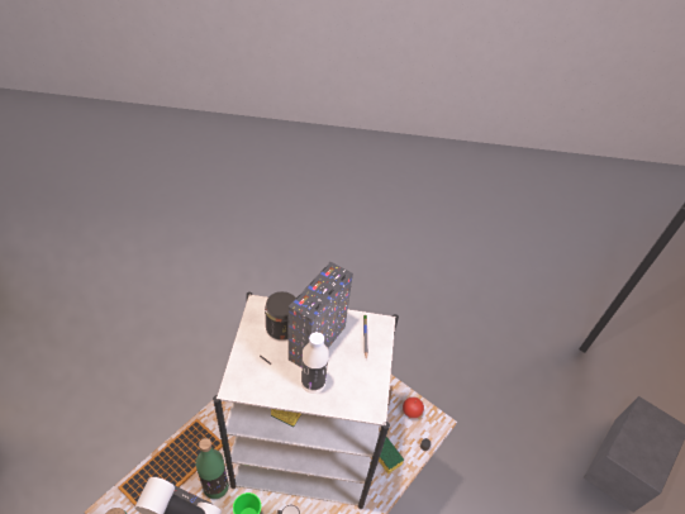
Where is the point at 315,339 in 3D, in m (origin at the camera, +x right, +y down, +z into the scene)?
(-0.057, 0.178, 1.152)

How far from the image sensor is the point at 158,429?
2411mm

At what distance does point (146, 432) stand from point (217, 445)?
2.868 ft

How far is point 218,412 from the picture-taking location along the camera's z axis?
49.83 inches

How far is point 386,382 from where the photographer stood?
1302mm

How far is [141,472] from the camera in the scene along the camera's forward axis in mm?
1612

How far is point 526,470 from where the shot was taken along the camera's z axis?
2417mm

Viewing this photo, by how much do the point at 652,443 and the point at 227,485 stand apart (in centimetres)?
181.1

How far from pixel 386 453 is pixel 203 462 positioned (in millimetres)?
573

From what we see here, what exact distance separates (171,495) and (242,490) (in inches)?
23.76

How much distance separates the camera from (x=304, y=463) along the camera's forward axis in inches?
59.18

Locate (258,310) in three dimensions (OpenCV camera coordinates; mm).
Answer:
(-217, 144, 1420)

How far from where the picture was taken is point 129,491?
1571 mm

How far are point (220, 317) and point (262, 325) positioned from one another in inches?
60.95

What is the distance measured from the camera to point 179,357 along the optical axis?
2678mm

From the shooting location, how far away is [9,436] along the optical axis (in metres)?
2.337

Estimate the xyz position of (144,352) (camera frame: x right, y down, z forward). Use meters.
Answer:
(-0.969, 0.477, 2.682)
